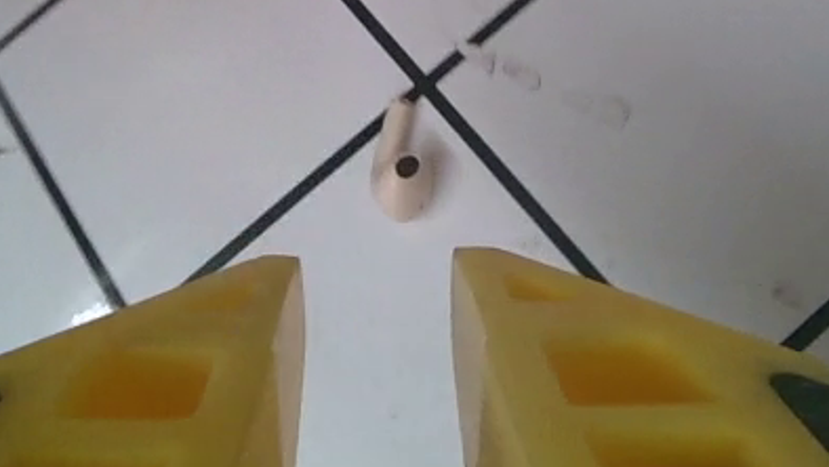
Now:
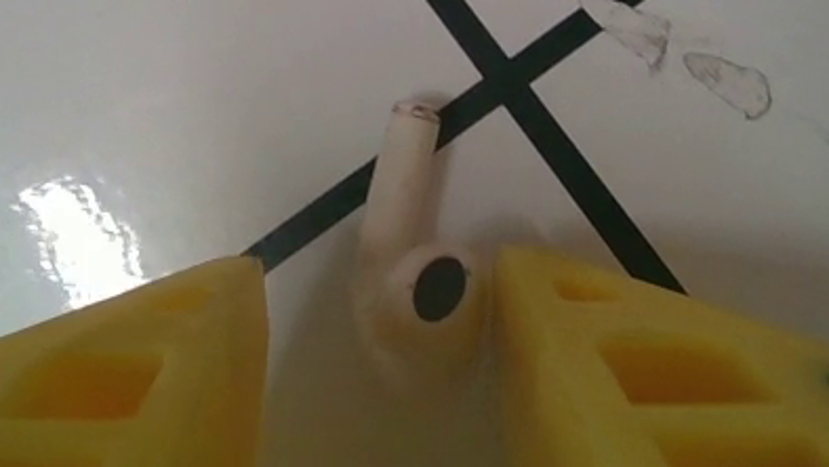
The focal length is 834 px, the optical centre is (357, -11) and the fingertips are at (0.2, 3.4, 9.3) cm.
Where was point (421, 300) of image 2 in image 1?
[399, 169]
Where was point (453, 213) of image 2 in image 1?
[408, 143]
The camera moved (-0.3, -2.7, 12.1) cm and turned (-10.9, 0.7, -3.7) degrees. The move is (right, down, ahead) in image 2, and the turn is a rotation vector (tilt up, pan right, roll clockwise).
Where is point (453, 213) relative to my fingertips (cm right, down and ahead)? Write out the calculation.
In image 1: (408, 143)
Lens distortion: small
Without the rotation = (408, 143) rotated by (10.9, -0.7, 3.7) degrees = (392, -15)
Shift in y = -15 - 213 = -228 px
Pixels from centre = -15 - (-11) = -4 px
Depth = (focal length * move down - pixels from centre * move ahead) / shift = (834 * (-2.7) - (-4) * 12.1) / (-228) = (-2251.8 - (-48.4)) / (-228) = -2203.4 / (-228) = 9.7 cm
Right of the camera = (x - centre x) * depth / focal length = (453 - 357) * 9.7 / 834 = 1.1 cm
Down from the camera = (y - centre y) * depth / focal length = (213 - (-11)) * 9.7 / 834 = 2.6 cm
From the fingertips = (right, down, depth) - fingertips = (1.1, 2.6, 9.7) - (0.2, 3.4, 9.3) = (0.9, -0.8, 0.4) cm
Between the fingers? maybe
